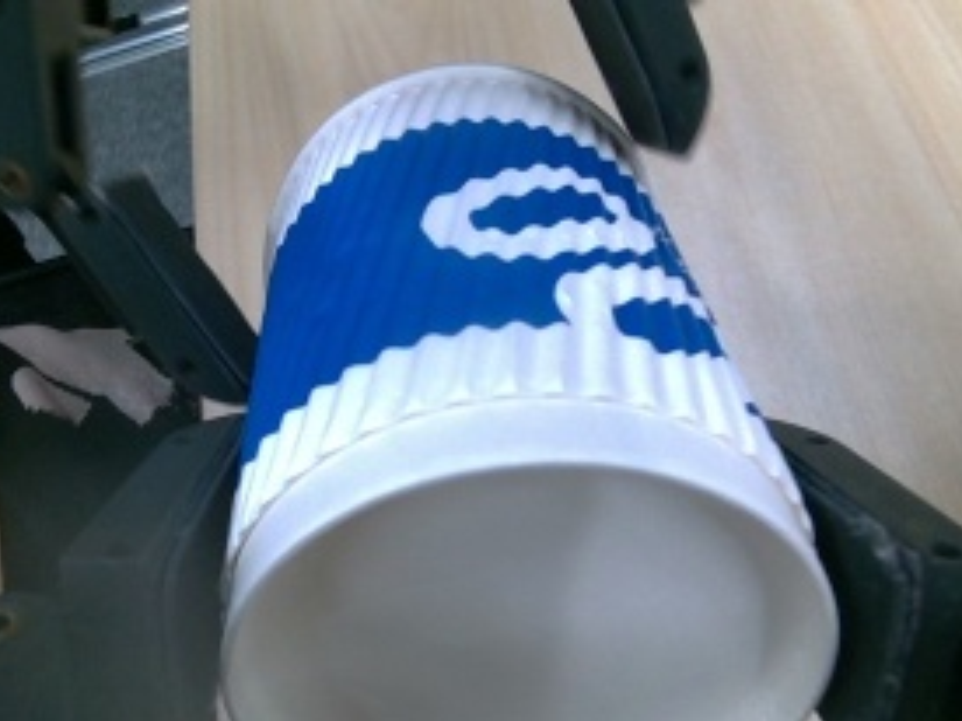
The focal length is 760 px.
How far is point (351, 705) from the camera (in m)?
0.072
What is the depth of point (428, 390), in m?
0.061
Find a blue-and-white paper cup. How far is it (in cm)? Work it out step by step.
Pixel: (529, 649)
Edge pixels: (246, 451), (774, 451)
Size in pixels = 774 - 246 = 528 px
True size: about 4.7 cm
Distance = focal length * true size / size in pixels = 760 * 4.7 / 528 = 6.8 cm
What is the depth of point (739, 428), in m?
0.065
